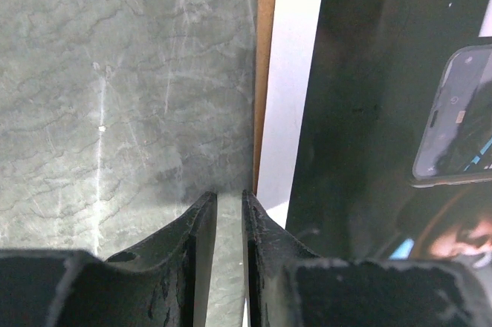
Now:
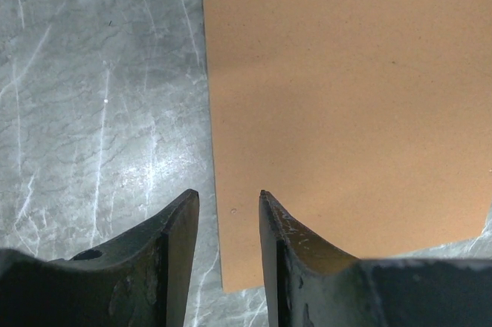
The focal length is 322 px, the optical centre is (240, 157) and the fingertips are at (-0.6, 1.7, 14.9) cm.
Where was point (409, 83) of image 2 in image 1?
out of view
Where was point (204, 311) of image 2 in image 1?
out of view
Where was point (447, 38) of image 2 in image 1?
out of view
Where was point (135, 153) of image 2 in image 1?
[151, 205]
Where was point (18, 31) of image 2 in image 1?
out of view
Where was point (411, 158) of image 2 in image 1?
out of view
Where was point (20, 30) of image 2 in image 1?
out of view
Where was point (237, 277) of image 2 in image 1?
out of view
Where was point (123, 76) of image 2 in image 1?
[128, 88]
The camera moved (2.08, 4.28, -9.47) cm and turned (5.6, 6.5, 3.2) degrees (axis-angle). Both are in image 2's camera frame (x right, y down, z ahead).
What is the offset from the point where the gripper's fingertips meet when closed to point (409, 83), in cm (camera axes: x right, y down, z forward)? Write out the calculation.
In image 1: out of view, so can't triangulate
Depth by eye ≈ 27.0 cm
Right of the camera ≈ 14.3 cm
Down from the camera ≈ -6.3 cm
From the fingertips = (right, down, depth) - fingertips = (14.3, -6.3, 27.0) - (-0.6, 1.7, 14.9) = (14.9, -8.0, 12.1) cm
Between the fingers? no
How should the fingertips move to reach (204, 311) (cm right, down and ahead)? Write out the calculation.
In image 1: out of view, so can't triangulate
Depth by eye ≈ 31.3 cm
Right of the camera ≈ -3.6 cm
Down from the camera ≈ 15.1 cm
From the fingertips = (right, down, depth) - fingertips = (-3.6, 15.1, 31.3) - (-0.6, 1.7, 14.9) = (-3.0, 13.4, 16.4) cm
Between the fingers? no
